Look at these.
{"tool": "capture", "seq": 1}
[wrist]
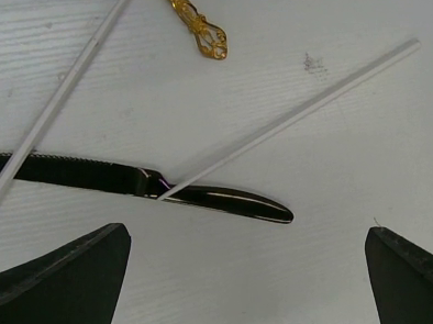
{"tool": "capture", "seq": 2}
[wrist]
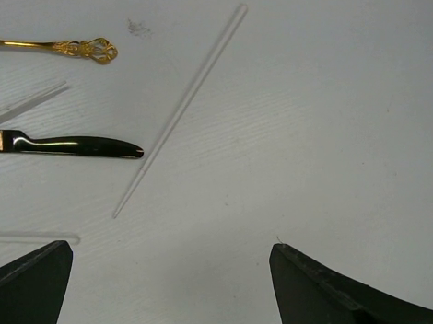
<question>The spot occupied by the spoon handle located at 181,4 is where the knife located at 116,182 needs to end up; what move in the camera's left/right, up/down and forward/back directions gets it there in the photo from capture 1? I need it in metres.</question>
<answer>Right 0.043 m, up 0.111 m, back 0.006 m.</answer>
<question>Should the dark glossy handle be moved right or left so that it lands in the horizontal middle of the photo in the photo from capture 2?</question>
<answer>Right.</answer>
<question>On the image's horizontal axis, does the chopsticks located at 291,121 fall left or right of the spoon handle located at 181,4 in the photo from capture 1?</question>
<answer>Right.</answer>
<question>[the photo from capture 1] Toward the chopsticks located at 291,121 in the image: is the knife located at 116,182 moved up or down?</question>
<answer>Up.</answer>
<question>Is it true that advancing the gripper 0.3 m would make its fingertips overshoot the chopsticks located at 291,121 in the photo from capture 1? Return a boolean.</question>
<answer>True</answer>
